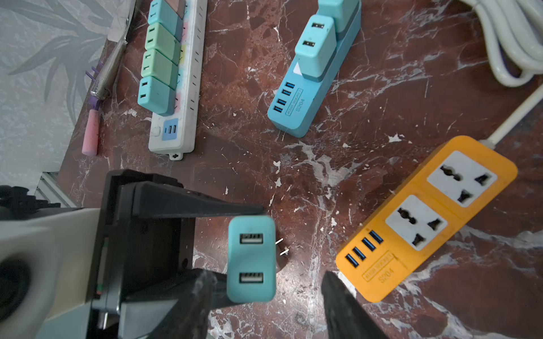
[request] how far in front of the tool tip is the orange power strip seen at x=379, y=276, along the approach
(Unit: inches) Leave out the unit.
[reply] 2.2
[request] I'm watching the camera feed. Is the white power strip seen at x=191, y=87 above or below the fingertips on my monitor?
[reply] above
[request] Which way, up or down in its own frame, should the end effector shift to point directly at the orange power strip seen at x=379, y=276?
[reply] down
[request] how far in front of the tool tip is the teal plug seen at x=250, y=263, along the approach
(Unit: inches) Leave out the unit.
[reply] 0.2
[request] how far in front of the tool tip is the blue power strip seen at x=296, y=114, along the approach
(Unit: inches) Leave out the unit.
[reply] 6.8
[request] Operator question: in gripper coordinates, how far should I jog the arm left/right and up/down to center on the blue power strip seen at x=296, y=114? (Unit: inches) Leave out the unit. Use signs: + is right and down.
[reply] [1.4, -1.7]
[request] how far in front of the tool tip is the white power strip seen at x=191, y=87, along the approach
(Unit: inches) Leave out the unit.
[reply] 11.1
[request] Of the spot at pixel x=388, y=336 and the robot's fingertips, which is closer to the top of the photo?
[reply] the robot's fingertips
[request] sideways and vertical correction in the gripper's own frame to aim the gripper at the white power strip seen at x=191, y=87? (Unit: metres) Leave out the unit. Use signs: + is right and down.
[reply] [-0.127, -0.061]
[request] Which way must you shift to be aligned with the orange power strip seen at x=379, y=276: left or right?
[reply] right
